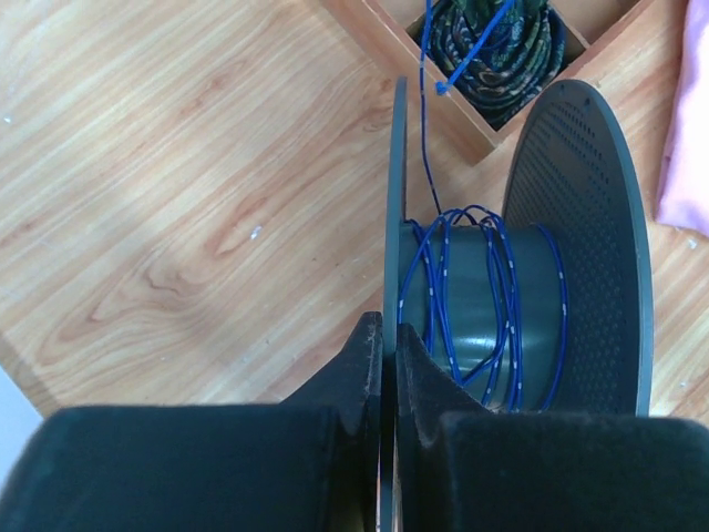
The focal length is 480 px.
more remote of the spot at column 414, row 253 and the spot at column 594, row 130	spot at column 414, row 253
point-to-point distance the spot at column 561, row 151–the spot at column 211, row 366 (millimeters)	240
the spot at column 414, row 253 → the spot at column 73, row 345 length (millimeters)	236
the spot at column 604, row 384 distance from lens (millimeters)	133
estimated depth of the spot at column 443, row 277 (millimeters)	173
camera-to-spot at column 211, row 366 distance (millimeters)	306
